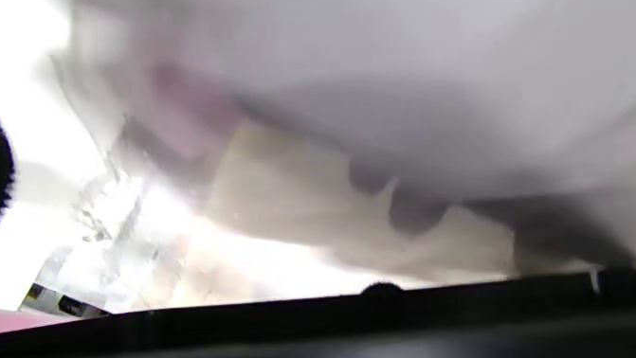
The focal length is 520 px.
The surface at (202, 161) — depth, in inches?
6.1 inches.
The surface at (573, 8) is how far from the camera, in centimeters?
6.7 centimeters.
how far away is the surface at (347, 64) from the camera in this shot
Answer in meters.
0.094 meters.
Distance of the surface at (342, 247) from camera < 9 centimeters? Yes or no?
No.
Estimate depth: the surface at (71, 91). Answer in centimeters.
14.5 centimeters.
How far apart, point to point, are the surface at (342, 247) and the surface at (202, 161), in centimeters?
5.4 centimeters.
